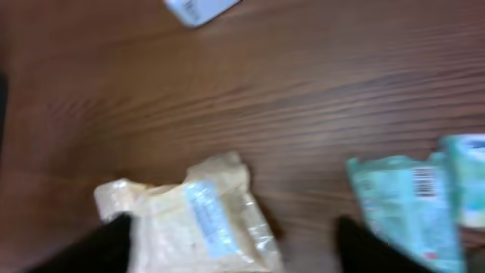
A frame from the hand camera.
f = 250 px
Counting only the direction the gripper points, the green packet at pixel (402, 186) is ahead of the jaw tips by 10.5 cm.
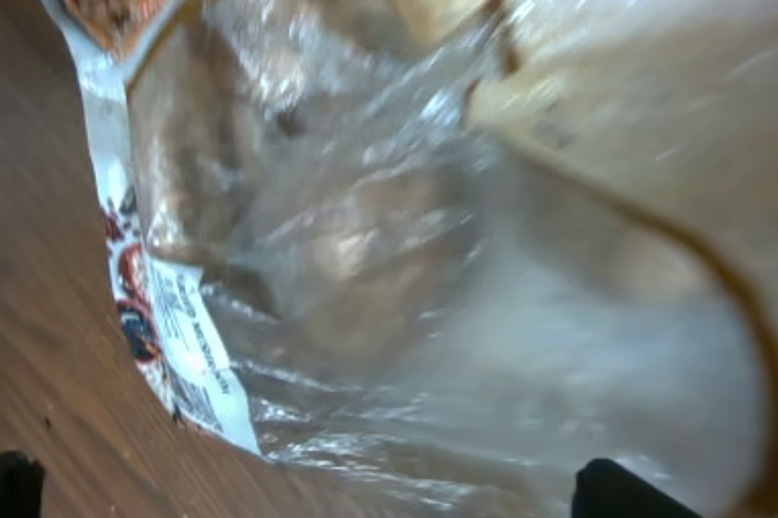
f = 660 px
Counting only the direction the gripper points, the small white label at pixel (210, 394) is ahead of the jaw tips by 4.3 cm.
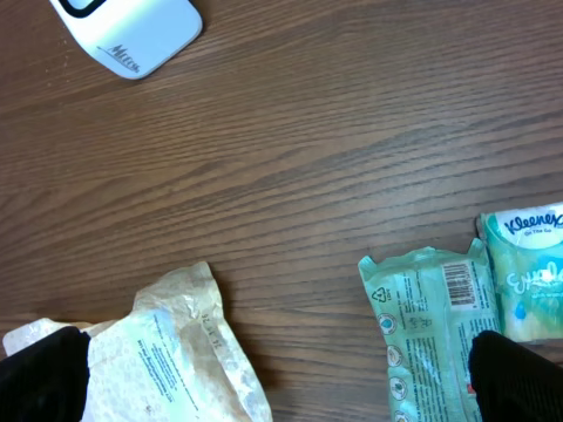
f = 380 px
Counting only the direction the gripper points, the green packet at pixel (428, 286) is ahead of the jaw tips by 12.0 cm.
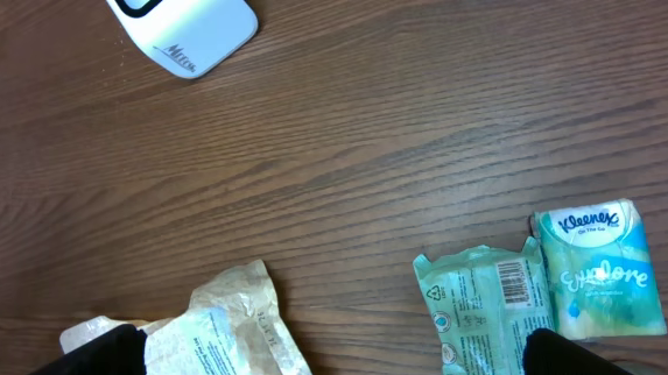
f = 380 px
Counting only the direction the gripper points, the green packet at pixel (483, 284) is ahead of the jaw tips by 12.0 cm.
